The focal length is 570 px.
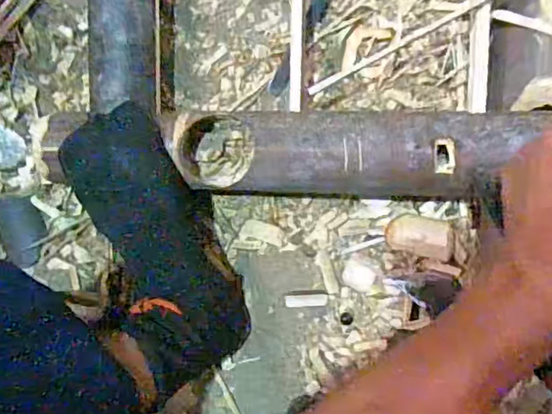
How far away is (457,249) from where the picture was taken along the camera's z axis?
0.534 m

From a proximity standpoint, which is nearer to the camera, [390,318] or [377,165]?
[377,165]

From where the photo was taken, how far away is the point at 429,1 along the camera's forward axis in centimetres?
50.9

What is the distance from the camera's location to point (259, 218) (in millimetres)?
543

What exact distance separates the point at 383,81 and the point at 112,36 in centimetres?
24.2

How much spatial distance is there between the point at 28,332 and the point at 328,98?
0.324 metres

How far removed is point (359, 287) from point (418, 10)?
25.7 centimetres

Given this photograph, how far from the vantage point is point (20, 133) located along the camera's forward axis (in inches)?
20.99

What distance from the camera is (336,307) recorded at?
546 millimetres

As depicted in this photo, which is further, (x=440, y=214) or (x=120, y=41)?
(x=440, y=214)

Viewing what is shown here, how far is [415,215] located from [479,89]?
124mm

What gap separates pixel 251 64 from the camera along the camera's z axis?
521mm

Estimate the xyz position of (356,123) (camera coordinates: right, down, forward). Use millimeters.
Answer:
(63, -66, 453)

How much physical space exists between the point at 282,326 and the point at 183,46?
0.282 m

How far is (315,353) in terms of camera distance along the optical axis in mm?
549

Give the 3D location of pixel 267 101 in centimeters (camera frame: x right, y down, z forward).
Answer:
(-0.8, -9.8, 52.4)

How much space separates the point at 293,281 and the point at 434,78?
0.739ft

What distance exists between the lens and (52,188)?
540 millimetres

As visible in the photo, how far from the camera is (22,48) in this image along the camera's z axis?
521mm

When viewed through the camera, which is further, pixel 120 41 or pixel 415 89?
pixel 415 89

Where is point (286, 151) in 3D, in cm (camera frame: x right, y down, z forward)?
(0.7, -4.3, 44.4)
